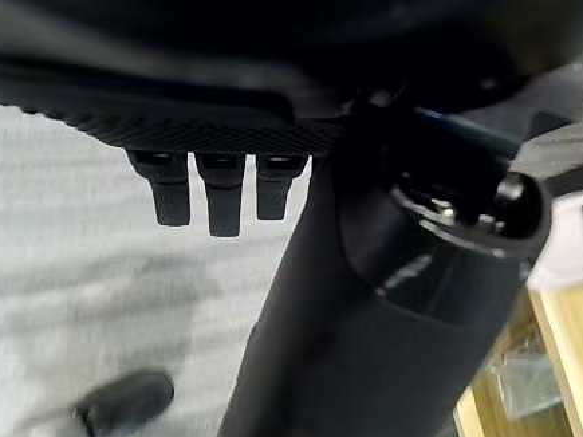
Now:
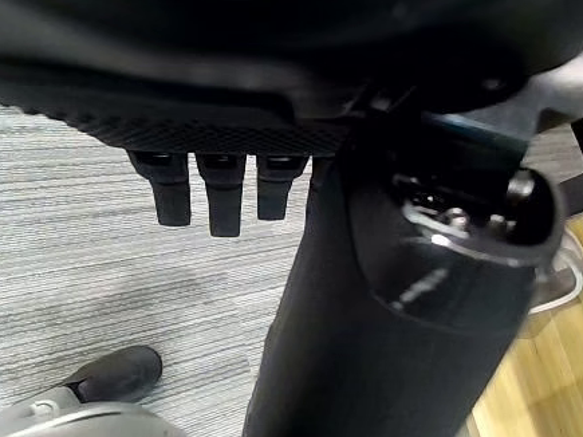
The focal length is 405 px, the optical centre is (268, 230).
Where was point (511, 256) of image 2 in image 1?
on the gripper
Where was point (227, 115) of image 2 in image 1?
on the gripper
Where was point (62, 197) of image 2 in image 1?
hidden
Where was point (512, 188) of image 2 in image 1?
on the gripper
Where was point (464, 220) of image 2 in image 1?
on the gripper
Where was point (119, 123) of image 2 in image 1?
on the gripper
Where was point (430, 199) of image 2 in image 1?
on the gripper
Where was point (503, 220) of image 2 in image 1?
on the gripper
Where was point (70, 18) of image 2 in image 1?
on the gripper
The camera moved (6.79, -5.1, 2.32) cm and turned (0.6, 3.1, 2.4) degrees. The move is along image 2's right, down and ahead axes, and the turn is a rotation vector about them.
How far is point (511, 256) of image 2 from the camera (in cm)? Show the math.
Match in image 1: it moves with the camera, so can't triangulate
Depth by eye ≈ 4.3 cm
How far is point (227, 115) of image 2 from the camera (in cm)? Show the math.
Match in image 1: it moves with the camera, so can't triangulate
Depth by eye ≈ 6.3 cm
